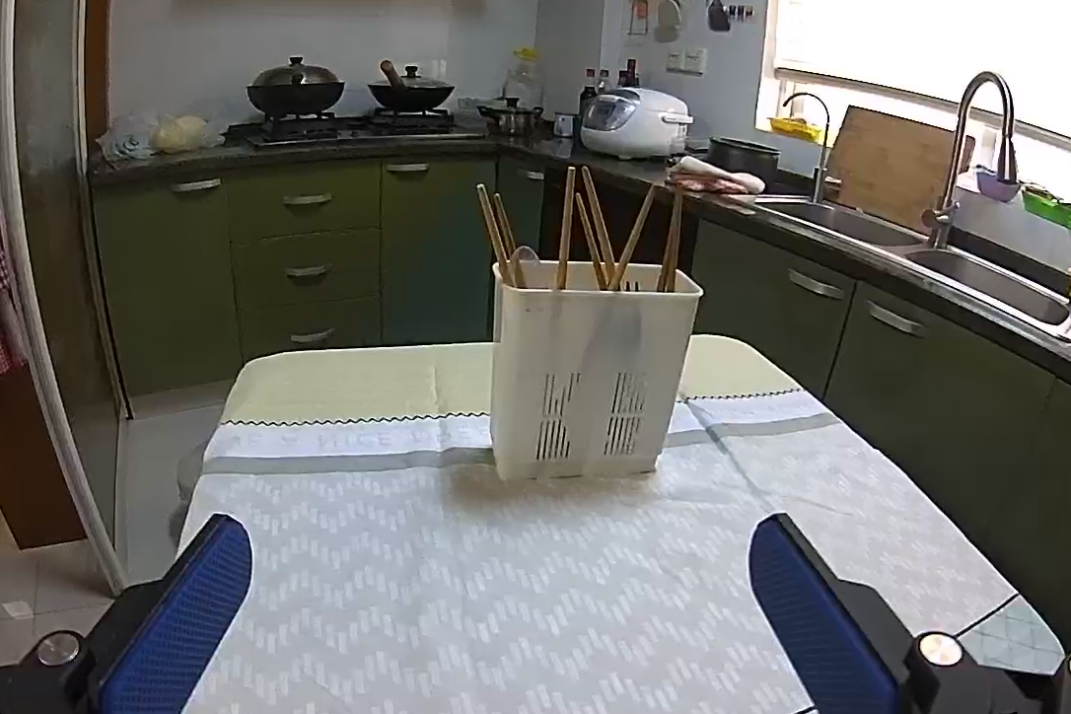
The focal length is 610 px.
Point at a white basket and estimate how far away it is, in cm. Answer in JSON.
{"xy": [589, 363], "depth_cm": 42.2}
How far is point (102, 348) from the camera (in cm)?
150.8
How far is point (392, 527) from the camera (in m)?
0.408
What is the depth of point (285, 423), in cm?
51.5
